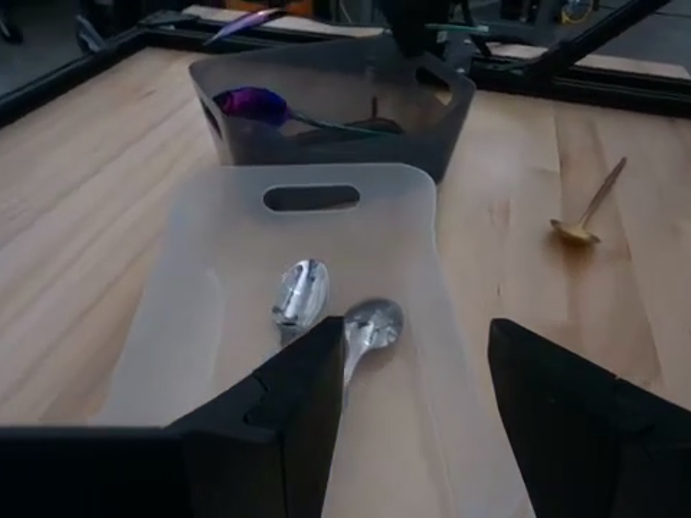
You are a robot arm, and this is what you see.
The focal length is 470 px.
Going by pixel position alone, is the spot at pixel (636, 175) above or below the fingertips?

above

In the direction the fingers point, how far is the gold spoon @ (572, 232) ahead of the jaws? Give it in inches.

approximately 9.5in

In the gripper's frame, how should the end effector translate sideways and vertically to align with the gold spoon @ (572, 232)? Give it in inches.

right by 5.2in, down by 1.7in

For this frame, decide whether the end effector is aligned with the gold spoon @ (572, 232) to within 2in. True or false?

false

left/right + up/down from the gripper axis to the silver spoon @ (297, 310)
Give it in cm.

left by 6.1cm, down by 6.5cm

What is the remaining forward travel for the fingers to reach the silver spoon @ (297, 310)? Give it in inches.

approximately 6.1in

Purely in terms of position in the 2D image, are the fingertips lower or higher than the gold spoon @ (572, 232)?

lower

